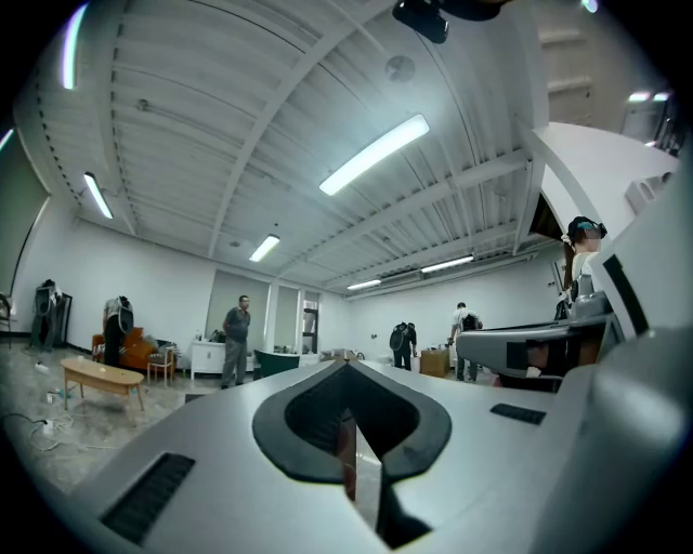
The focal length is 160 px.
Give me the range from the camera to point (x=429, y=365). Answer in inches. 136.8in
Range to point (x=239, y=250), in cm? 342.9cm
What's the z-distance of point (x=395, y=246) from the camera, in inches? 134.5in
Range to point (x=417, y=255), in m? 3.574m
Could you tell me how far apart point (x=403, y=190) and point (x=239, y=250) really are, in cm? 362.0cm
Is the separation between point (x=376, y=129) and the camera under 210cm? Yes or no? yes
